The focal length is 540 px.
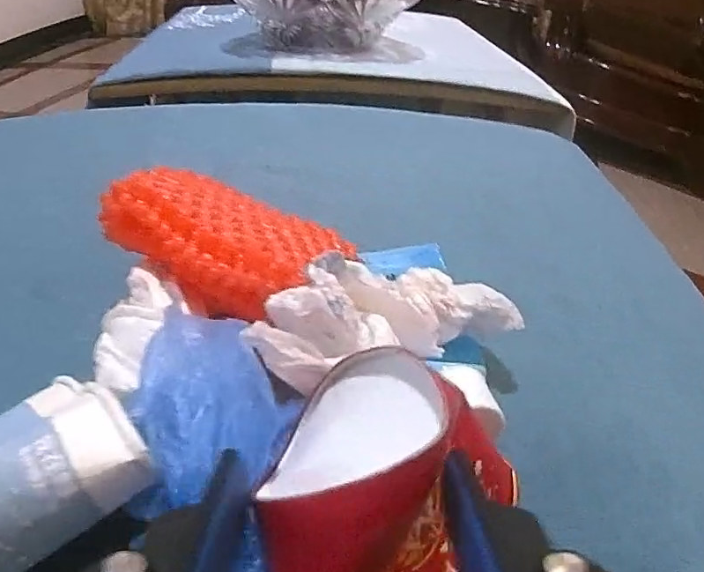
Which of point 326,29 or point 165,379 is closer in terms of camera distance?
point 165,379

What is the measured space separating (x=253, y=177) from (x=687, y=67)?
7.645ft

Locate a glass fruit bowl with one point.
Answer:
(321, 9)

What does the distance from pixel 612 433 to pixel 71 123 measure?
0.478 metres

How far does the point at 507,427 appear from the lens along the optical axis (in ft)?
0.658

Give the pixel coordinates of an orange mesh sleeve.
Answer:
(217,232)

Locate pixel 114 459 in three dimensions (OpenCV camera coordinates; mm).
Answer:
(-61, 43, 123)

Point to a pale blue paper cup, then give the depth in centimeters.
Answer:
(17, 480), 11.2 centimeters

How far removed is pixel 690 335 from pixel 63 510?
0.299 m

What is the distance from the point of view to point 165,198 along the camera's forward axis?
0.206m

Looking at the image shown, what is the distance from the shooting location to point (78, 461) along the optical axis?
0.394 feet

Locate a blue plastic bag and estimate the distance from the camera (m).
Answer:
(203, 391), 0.132 m

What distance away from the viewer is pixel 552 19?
1.733 m

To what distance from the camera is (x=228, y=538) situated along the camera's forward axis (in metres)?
0.088

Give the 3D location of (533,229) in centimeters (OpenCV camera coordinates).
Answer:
(11.4, -3.7, 32.6)

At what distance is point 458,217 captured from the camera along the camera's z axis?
0.329 m

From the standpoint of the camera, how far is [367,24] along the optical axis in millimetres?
634

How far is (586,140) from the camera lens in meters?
1.883

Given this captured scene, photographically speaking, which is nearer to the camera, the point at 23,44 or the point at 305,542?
the point at 305,542

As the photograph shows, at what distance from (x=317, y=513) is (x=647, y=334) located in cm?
22.4

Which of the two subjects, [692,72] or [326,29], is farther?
[692,72]
